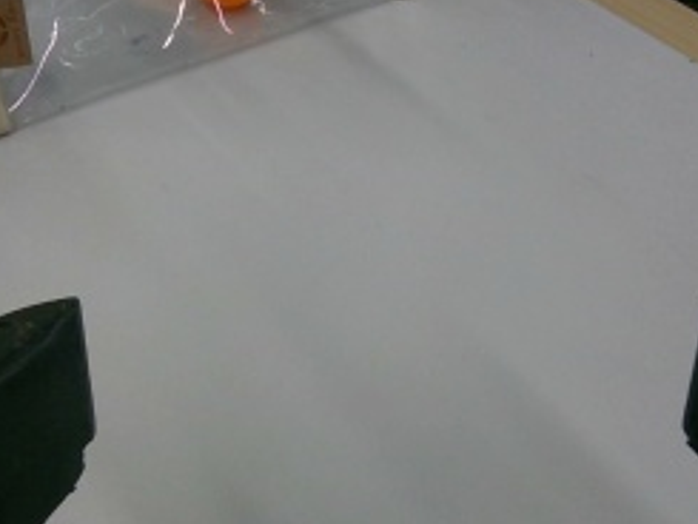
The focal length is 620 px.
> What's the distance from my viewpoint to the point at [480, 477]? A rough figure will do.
about 19 centimeters
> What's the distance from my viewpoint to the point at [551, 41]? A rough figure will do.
about 36 centimeters
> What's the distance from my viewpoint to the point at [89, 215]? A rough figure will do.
about 25 centimeters
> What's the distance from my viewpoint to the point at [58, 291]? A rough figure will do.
about 22 centimeters
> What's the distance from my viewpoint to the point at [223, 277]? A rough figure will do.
about 23 centimeters
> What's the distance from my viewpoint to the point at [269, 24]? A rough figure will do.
about 35 centimeters
